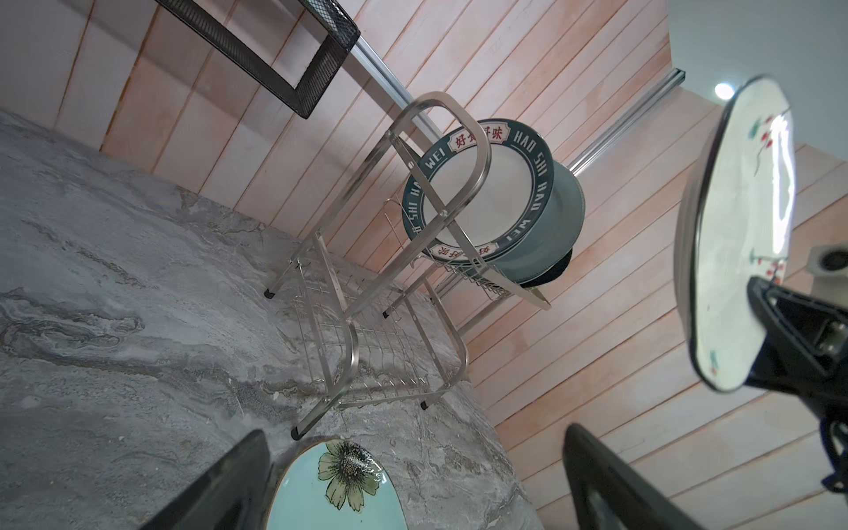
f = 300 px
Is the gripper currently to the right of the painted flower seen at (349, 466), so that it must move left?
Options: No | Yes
Yes
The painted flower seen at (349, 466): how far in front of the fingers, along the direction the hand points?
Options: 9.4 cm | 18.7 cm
18.7 cm
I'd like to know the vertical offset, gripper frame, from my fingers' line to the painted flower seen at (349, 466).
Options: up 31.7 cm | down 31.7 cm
down 31.7 cm
